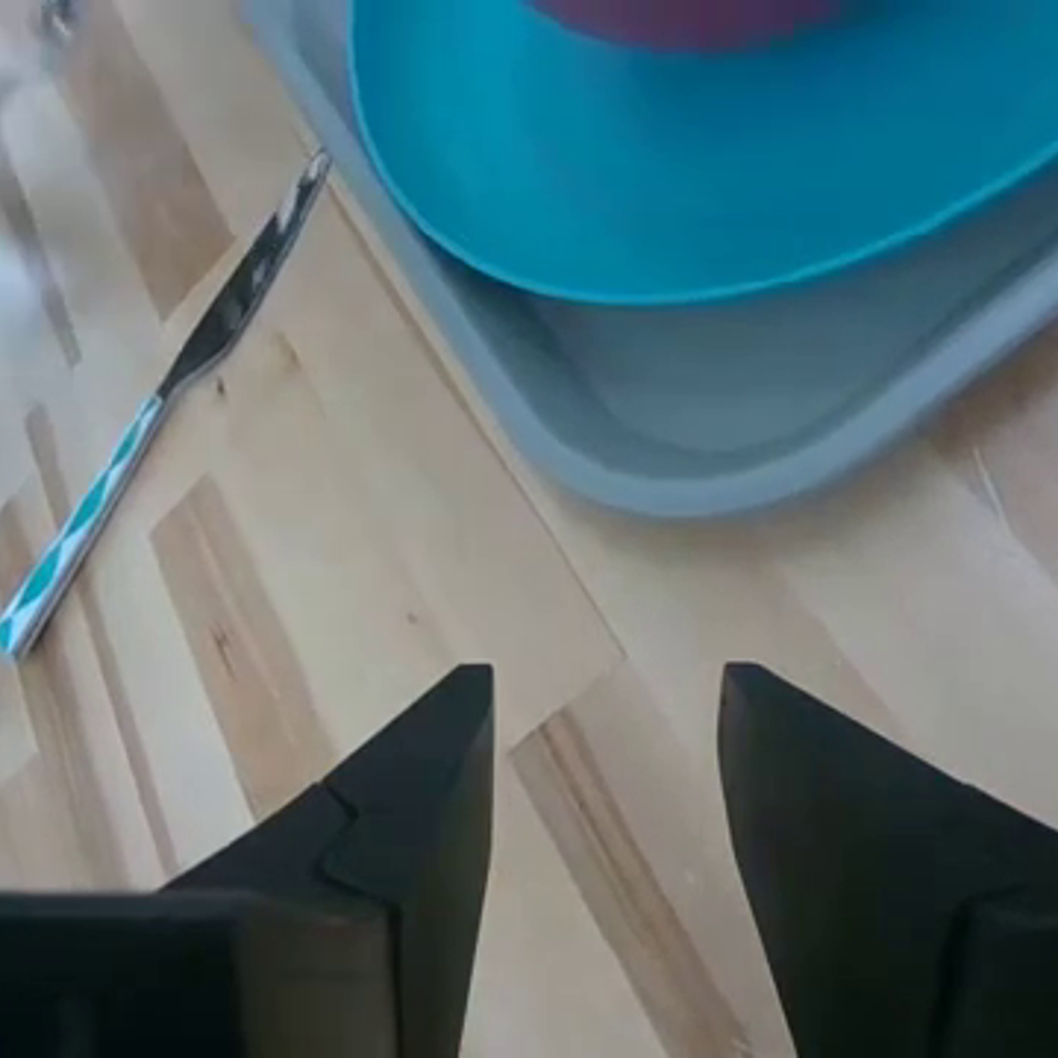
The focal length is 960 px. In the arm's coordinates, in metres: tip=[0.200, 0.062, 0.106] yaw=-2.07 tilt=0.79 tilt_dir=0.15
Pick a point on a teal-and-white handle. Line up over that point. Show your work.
Teal-and-white handle: pixel (36, 598)
Where the gripper would land: (852, 728)
Error right in the picture ~ -0.305 m
Error up in the picture ~ 0.057 m
Picture right, in the arm's axes = (cos(yaw), sin(yaw)) = (cos(-2.07), sin(-2.07)) = (-0.479, -0.878)
Picture up, in the arm's axes = (-sin(yaw), cos(yaw)) = (0.878, -0.479)
Move = error right * picture right + error up * picture up = -0.305 * (-0.479, -0.878) + 0.057 * (0.878, -0.479) = (0.196, 0.240) m
New position = tip + move = (0.200, 0.062) + (0.196, 0.240) = (0.396, 0.302) m
Length of the move = sqrt(0.196**2 + 0.240**2) = 0.310 m
Lined up to begin with (within 0.02 m)? 0.310 >= 0.02, so no
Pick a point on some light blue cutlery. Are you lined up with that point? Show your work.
Light blue cutlery: pixel (227, 318)
Where the gripper would land: (852, 728)
Error right in the picture ~ -0.215 m
Error up in the picture ~ 0.156 m
Picture right, in the arm's axes = (cos(yaw), sin(yaw)) = (cos(-2.07), sin(-2.07)) = (-0.479, -0.878)
Picture up, in the arm's axes = (-sin(yaw), cos(yaw)) = (0.878, -0.479)
Move = error right * picture right + error up * picture up = -0.215 * (-0.479, -0.878) + 0.156 * (0.878, -0.479) = (0.240, 0.114) m
New position = tip + move = (0.200, 0.062) + (0.240, 0.114) = (0.440, 0.176) m
Length of the move = sqrt(0.240**2 + 0.114**2) = 0.266 m
Lined up (within 0.02 m)? 0.266 >= 0.02, so no
